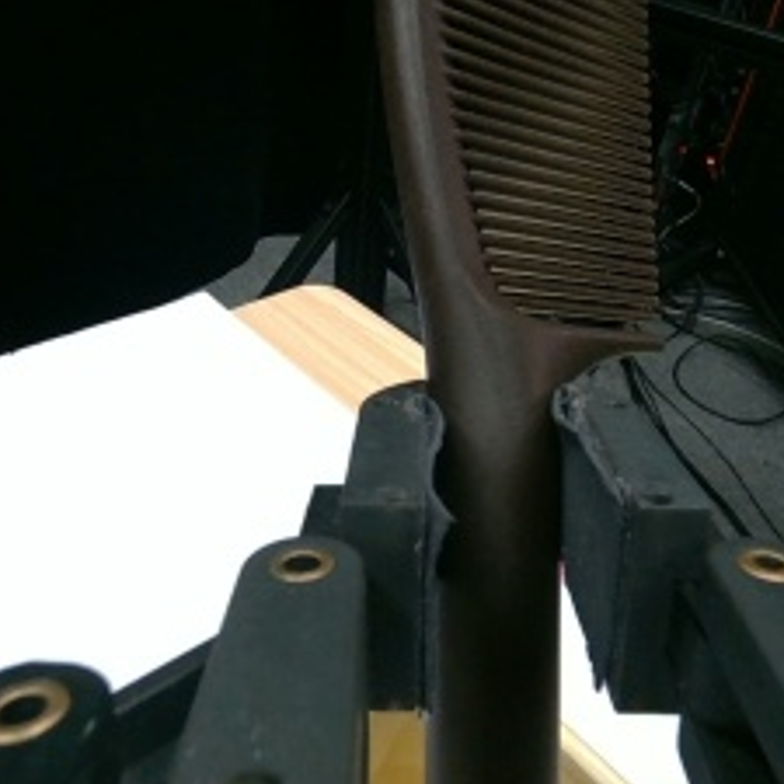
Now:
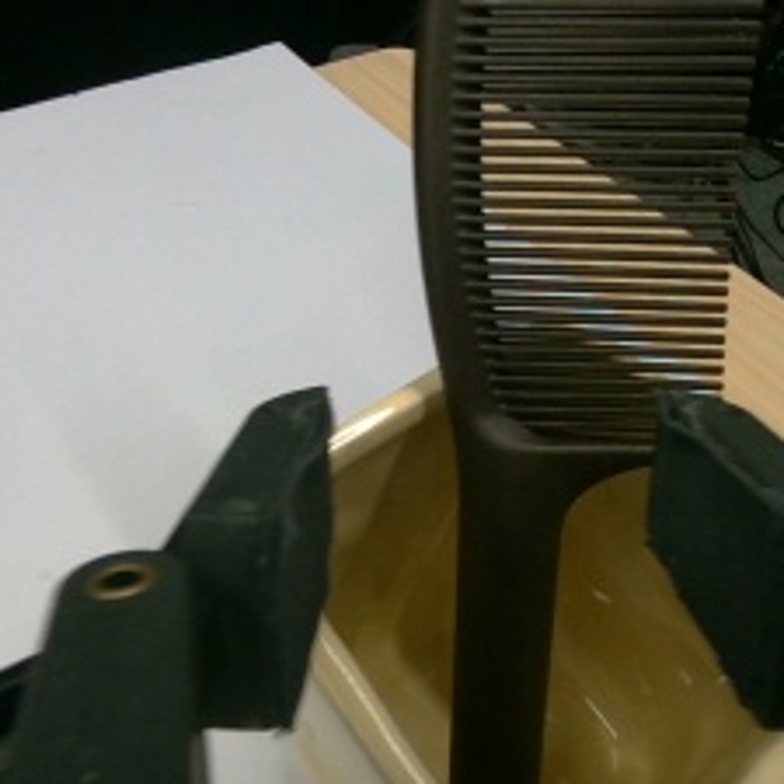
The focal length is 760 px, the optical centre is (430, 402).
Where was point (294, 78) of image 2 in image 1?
[214, 324]
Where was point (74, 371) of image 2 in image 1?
[8, 643]
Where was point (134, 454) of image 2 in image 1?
hidden
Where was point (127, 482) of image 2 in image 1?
hidden
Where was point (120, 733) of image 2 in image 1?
on the gripper
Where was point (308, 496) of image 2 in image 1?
on the gripper
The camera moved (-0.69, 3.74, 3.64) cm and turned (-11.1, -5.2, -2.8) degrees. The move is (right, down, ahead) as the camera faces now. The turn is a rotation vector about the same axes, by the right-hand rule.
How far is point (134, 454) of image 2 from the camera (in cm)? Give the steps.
In image 1: hidden, so can't triangulate
Depth ≈ 25.1 cm
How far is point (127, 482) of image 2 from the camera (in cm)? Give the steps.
In image 1: hidden, so can't triangulate
Depth ≈ 24.4 cm
